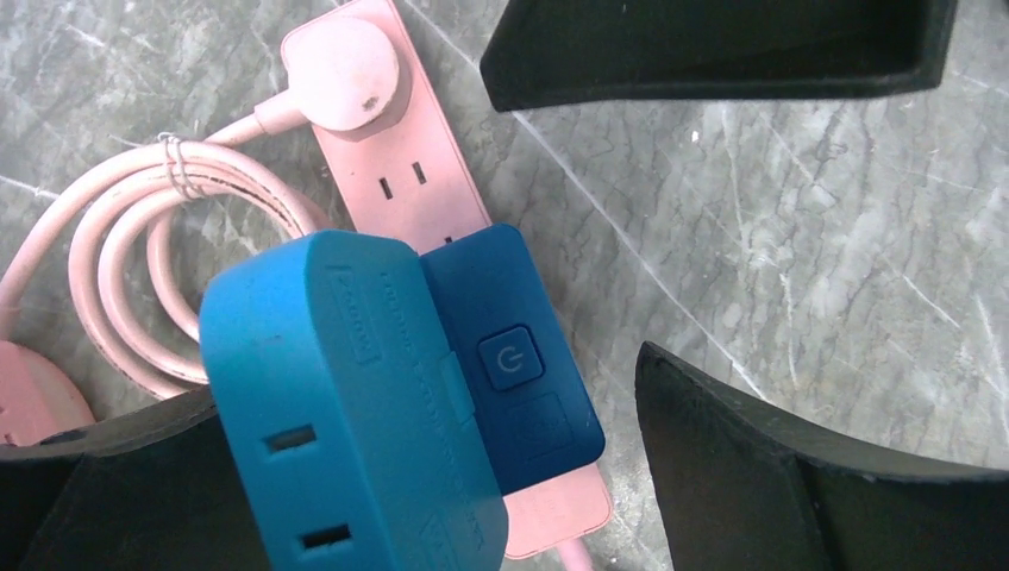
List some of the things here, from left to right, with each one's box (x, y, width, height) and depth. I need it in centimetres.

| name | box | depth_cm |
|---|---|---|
| coiled pink cable | [0, 115, 332, 284] | 17.3 |
| pink power strip | [282, 0, 330, 559] | 17.6 |

